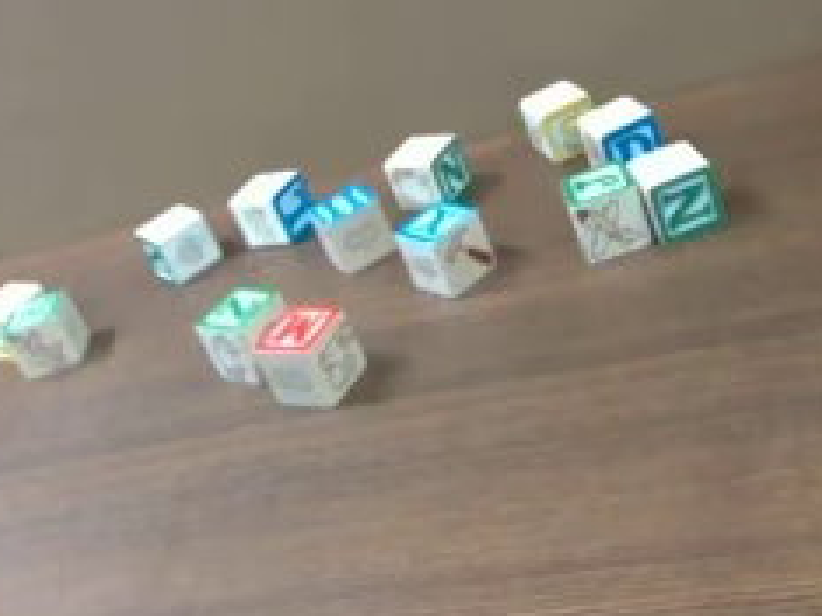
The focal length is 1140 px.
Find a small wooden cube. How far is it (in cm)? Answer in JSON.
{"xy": [603, 201], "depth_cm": 48.5}
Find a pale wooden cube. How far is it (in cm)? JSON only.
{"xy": [309, 351], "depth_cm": 45.4}
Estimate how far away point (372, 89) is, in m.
0.653
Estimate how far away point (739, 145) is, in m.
0.544
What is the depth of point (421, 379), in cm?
45.8
